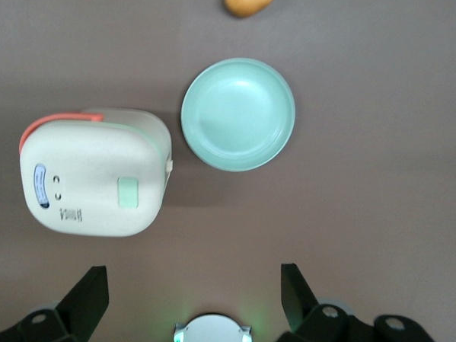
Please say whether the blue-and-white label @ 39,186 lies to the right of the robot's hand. no
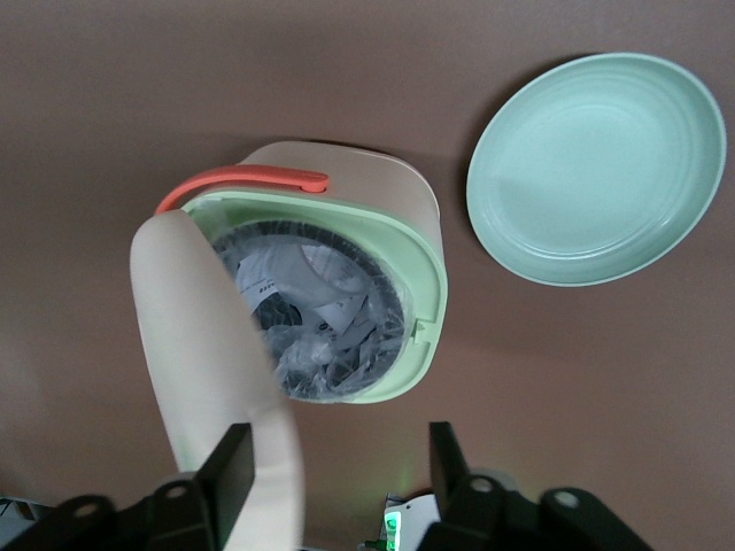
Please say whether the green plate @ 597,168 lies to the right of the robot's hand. yes
